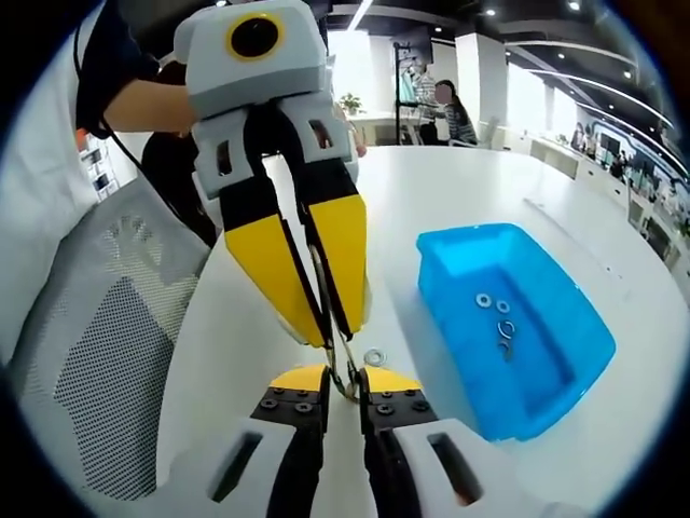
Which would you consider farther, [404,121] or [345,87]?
[345,87]

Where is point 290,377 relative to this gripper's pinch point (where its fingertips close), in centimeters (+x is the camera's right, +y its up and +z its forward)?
(-2.9, 1.1, -3.3)

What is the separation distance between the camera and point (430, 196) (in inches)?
14.13

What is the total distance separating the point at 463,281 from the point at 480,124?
3971 millimetres

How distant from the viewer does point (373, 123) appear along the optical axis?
190.5 centimetres

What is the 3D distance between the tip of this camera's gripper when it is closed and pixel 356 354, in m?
0.037

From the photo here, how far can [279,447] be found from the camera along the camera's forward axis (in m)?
0.044

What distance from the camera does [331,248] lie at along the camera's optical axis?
0.078 meters

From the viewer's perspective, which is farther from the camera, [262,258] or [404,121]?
[404,121]

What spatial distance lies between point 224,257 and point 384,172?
373 millimetres

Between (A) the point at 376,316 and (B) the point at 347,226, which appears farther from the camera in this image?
(A) the point at 376,316

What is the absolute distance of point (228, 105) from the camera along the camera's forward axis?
9.0 centimetres

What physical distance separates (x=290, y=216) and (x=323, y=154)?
26.2 cm

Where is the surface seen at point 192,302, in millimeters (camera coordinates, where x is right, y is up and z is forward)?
(-173, -43, 213)

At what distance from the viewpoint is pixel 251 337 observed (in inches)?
7.02

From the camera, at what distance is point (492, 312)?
6.70 inches

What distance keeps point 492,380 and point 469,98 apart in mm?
4463

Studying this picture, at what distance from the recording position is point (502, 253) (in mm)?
199

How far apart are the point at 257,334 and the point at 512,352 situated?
21.5cm

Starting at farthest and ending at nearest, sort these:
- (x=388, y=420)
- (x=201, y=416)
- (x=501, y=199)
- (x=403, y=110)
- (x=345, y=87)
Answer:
(x=345, y=87) → (x=403, y=110) → (x=501, y=199) → (x=201, y=416) → (x=388, y=420)

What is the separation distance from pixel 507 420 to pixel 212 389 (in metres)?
0.201

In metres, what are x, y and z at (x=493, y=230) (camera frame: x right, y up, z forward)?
(0.143, 0.033, 0.187)

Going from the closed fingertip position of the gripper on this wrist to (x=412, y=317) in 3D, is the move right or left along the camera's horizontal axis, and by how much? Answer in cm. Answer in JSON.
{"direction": "right", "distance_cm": 5.2}

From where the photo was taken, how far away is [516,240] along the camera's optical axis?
7.24 inches

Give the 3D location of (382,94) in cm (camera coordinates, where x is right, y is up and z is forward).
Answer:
(61.6, 289.0, 305.0)

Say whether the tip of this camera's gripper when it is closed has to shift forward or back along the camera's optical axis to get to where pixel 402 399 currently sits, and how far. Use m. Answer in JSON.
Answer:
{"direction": "back", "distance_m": 0.049}

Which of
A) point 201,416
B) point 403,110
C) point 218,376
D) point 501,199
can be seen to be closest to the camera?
point 201,416
